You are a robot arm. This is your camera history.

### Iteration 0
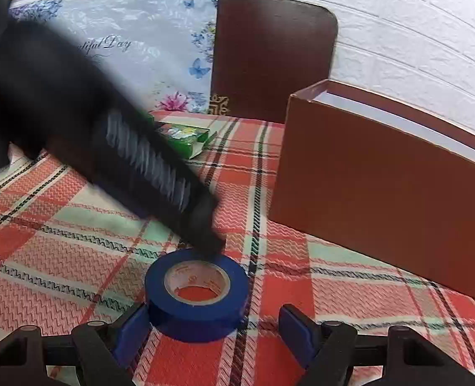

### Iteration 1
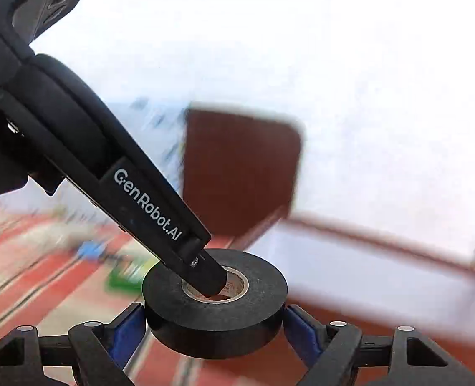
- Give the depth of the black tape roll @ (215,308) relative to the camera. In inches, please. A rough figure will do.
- Looks like 4 inches.
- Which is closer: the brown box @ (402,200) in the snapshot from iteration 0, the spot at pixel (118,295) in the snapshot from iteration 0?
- That would be the spot at pixel (118,295) in the snapshot from iteration 0.
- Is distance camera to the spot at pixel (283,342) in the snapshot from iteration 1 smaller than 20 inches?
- Yes.
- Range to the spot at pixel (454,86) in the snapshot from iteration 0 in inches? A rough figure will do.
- Its depth is about 20 inches.
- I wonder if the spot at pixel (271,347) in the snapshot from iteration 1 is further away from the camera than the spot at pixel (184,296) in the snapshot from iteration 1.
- Yes.
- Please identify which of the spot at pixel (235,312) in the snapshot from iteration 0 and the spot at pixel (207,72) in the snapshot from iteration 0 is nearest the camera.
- The spot at pixel (235,312) in the snapshot from iteration 0 is closer.
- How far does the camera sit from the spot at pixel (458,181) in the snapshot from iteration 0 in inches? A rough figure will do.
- It's about 7 inches away.
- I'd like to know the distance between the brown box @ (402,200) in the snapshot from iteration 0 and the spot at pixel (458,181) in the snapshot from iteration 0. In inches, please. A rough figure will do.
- Straight line: 2 inches.
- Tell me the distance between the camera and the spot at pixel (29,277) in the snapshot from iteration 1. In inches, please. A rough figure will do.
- It's 13 inches away.
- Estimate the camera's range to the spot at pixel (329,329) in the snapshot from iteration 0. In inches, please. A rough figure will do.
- Around 4 inches.
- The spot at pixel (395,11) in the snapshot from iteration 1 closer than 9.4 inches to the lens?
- No.
